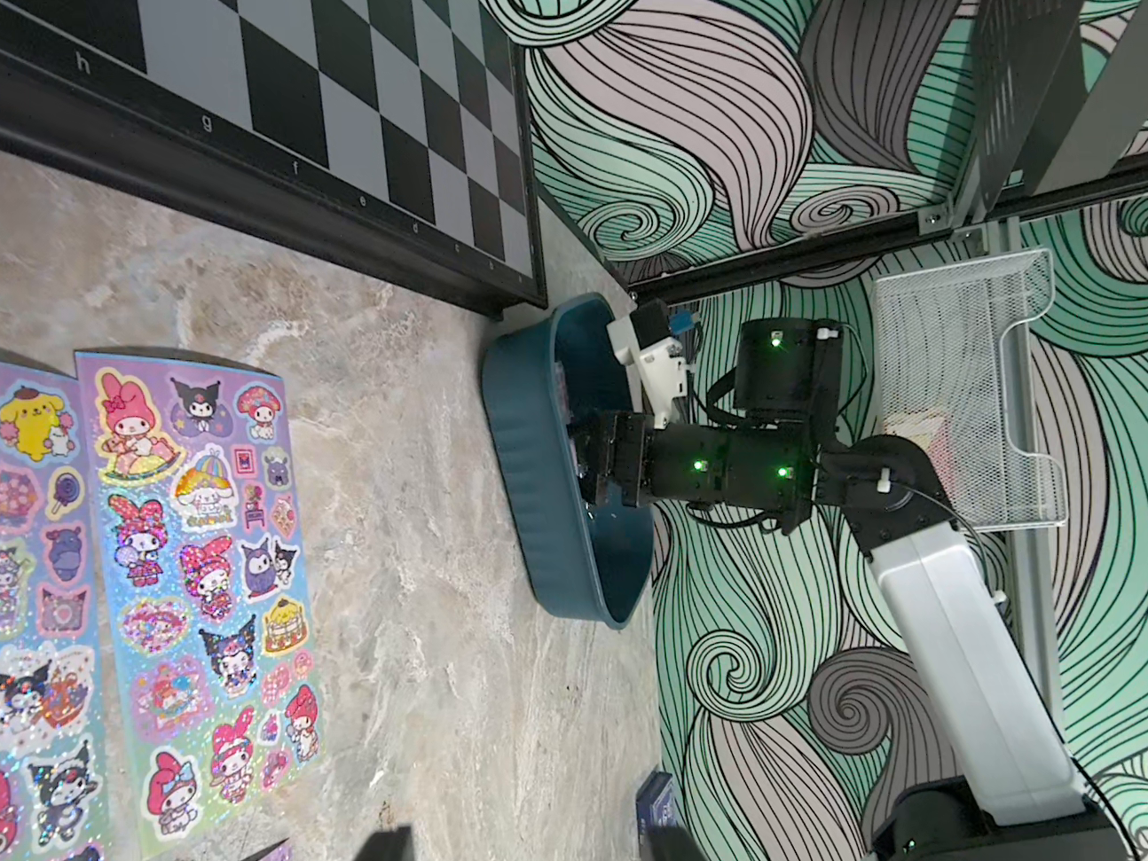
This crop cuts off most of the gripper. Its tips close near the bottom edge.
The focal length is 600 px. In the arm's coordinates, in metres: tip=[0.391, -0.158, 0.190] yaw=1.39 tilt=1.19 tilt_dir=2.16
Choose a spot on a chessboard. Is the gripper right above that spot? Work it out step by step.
Chessboard: at (306, 105)
Spot straight below the gripper: (11, 762)
Gap right in the picture: about 0.047 m
Gap up in the picture: about 0.245 m
Picture right, in the arm's axes = (cos(yaw), sin(yaw)) = (cos(1.39), sin(1.39)) = (0.180, 0.984)
Picture up, in the arm's axes = (-sin(yaw), cos(yaw)) = (-0.984, 0.180)
Move = gap right * picture right + gap up * picture up = 0.047 * (0.180, 0.984) + 0.245 * (-0.984, 0.180) = (-0.233, 0.090) m
Target = tip + move = (0.391, -0.158) + (-0.233, 0.090) = (0.158, -0.068) m
Length of the move = sqrt((-0.233)^2 + 0.090^2) = 0.250 m
Lined up (within 0.02 m)? 0.250 >= 0.02, so no
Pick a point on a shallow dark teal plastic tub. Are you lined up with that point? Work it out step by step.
Shallow dark teal plastic tub: at (584, 548)
Spot straight below the gripper: (11, 762)
Gap right in the picture: about 0.308 m
Gap up in the picture: about 0.104 m
Picture right, in the arm's axes = (cos(yaw), sin(yaw)) = (cos(1.39), sin(1.39)) = (0.180, 0.984)
Picture up, in the arm's axes = (-sin(yaw), cos(yaw)) = (-0.984, 0.180)
Move = gap right * picture right + gap up * picture up = 0.308 * (0.180, 0.984) + 0.104 * (-0.984, 0.180) = (-0.047, 0.322) m
Target = tip + move = (0.391, -0.158) + (-0.047, 0.322) = (0.344, 0.164) m
Length of the move = sqrt((-0.047)^2 + 0.322^2) = 0.325 m
Lined up (within 0.02 m)? 0.325 >= 0.02, so no
